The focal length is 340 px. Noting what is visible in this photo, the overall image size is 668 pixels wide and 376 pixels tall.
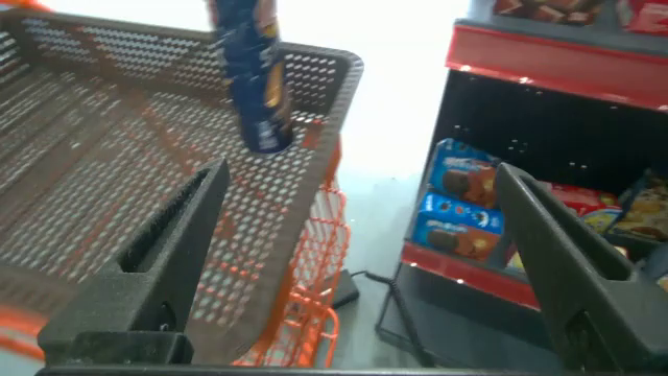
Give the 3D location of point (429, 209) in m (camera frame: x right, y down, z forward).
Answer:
(0.154, 0.025, 0.544)

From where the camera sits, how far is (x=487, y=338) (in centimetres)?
87.7

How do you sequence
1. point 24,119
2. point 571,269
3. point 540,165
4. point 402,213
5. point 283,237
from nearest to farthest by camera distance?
point 571,269 < point 283,237 < point 24,119 < point 540,165 < point 402,213

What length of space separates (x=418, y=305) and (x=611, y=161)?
0.57m

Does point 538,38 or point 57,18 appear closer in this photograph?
point 538,38

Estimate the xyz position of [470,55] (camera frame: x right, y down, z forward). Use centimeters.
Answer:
(12.8, -12.9, 31.8)

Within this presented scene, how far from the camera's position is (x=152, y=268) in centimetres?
8.0

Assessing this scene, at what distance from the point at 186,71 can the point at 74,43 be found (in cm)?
17.2

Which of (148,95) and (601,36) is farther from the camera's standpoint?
(148,95)

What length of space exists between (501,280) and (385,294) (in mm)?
507

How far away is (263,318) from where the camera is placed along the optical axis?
0.688 ft

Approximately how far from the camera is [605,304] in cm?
7.4

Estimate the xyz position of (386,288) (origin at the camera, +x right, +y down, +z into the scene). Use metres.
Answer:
(0.164, 0.289, 1.040)

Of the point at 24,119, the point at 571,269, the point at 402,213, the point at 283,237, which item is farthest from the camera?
the point at 402,213

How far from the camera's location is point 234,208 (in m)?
0.36

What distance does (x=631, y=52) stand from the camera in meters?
0.28

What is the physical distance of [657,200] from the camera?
53.0cm

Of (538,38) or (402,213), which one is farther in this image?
(402,213)

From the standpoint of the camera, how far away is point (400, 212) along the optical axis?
1.23 metres

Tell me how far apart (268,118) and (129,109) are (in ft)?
0.80

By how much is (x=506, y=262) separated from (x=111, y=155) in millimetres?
598

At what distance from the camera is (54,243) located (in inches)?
13.17

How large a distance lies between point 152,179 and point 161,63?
0.586 ft
